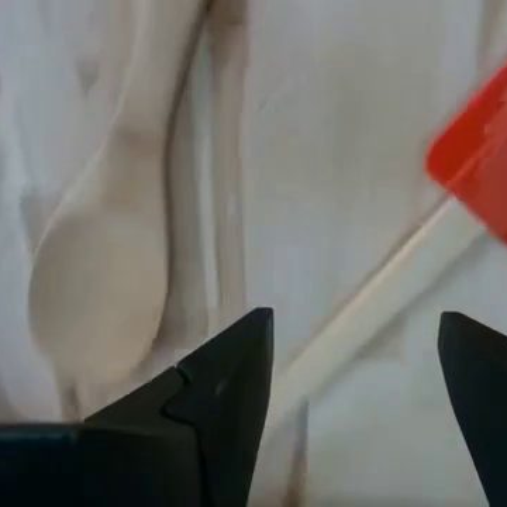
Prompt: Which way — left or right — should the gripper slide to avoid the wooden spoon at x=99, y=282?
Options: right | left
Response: right

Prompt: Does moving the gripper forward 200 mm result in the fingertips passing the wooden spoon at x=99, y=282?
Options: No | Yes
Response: Yes

